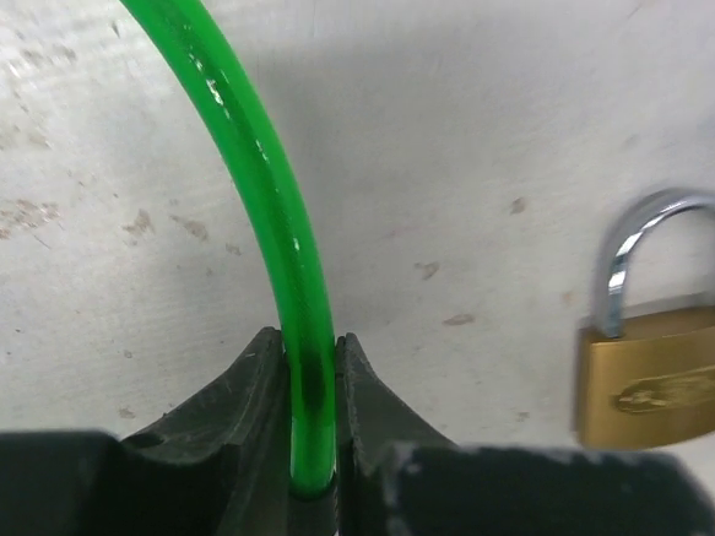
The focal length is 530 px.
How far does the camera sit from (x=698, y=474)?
246 mm

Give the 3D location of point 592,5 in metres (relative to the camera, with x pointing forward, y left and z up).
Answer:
(0.166, -0.072, 0.080)

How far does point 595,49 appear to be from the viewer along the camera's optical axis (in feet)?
0.561

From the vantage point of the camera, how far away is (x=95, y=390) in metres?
0.175

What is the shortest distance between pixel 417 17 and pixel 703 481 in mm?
240

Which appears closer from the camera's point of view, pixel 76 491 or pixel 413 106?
pixel 76 491

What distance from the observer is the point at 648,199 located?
0.631ft

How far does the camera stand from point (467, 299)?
0.191m

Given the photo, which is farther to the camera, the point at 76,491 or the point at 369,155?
the point at 369,155

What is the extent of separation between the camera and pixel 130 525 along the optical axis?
4.0cm

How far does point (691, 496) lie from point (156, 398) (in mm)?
176

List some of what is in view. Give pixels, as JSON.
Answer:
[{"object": "green cable", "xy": [270, 201]}]

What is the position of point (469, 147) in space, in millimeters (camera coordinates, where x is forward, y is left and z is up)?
(173, -36, 38)

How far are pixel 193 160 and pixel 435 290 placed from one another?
92 mm

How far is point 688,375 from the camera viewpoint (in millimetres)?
202

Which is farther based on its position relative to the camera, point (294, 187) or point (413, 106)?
point (413, 106)

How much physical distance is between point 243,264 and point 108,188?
46 millimetres

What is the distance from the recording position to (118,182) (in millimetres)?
155
